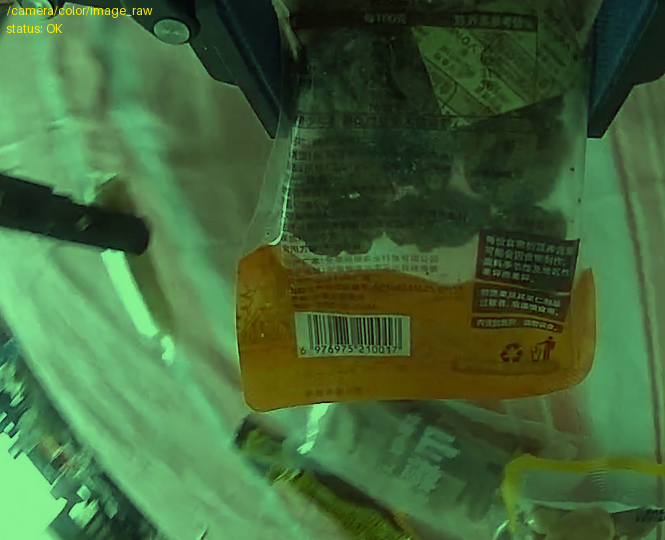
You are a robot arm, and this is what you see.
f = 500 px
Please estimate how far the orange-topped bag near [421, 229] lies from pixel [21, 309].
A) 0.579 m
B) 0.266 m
A
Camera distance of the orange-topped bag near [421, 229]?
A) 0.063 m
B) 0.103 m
B
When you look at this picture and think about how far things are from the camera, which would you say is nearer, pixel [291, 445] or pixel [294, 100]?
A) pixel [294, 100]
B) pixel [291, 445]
A
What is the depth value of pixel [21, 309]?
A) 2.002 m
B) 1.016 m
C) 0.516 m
C
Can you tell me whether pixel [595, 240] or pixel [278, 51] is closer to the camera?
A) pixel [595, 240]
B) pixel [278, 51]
B
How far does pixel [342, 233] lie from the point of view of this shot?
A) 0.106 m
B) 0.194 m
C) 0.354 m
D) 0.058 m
A
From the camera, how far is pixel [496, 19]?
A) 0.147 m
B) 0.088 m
B
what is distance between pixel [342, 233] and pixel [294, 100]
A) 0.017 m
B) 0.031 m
B
